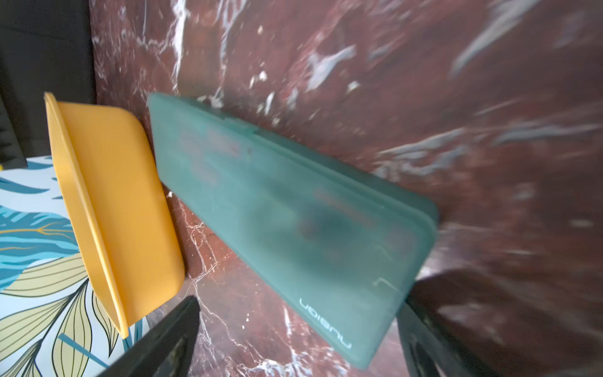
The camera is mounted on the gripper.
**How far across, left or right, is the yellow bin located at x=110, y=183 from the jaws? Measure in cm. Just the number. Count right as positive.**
-18.2

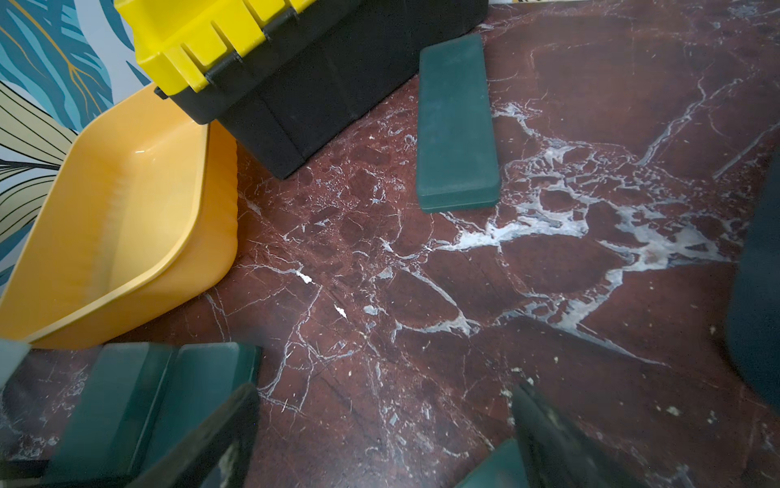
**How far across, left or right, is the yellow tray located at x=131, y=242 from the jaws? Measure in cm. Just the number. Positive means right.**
-34.5

